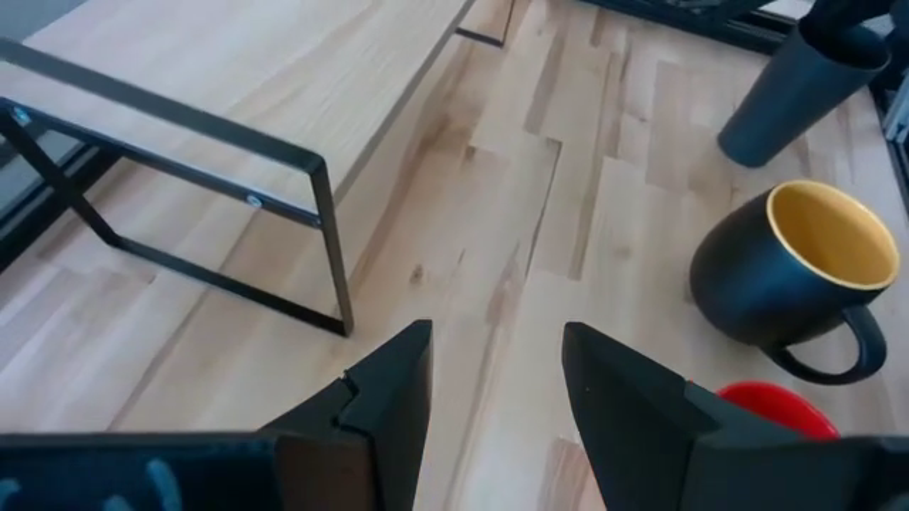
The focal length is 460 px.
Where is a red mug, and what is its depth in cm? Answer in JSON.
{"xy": [771, 402], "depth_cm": 25.8}
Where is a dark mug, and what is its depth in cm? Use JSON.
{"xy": [797, 260], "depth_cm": 28.3}
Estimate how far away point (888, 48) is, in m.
0.393
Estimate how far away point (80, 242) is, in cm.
34.8
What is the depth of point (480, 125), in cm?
46.7
